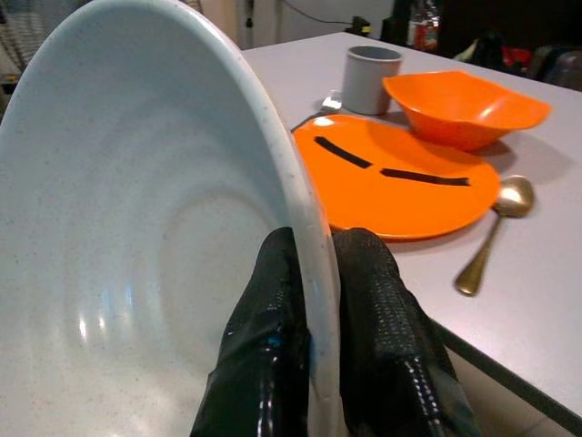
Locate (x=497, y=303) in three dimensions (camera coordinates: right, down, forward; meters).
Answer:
(0.152, 0.065, 0.271)

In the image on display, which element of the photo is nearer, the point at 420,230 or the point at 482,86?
the point at 420,230

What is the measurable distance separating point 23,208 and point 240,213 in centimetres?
9.1

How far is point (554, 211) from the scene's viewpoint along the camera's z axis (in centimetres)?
36.6

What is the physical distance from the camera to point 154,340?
143 mm

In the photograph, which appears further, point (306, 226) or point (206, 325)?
point (206, 325)

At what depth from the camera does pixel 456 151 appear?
1.401 feet

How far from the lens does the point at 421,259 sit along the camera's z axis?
0.985ft

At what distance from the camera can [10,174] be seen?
0.135 meters

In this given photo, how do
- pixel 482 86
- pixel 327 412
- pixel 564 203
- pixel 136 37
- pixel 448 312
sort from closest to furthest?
pixel 327 412 → pixel 136 37 → pixel 448 312 → pixel 564 203 → pixel 482 86

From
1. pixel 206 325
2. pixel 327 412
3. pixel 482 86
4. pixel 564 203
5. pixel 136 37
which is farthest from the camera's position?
pixel 482 86

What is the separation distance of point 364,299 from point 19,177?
0.139 metres

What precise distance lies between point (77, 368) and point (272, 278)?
4.89 inches

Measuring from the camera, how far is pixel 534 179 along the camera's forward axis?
0.414 metres

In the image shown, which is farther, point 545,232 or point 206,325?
point 545,232

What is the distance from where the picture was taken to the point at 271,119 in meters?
0.063

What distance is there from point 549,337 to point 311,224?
0.268 meters

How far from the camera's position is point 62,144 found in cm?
13.4

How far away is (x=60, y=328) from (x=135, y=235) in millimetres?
49

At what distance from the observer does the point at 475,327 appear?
253 millimetres

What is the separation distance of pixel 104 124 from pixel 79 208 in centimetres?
3.8

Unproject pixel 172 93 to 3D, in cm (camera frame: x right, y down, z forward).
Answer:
(-3.7, -3.7, 11.3)

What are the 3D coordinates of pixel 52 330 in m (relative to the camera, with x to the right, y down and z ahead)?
(-0.096, 0.046, 0.148)
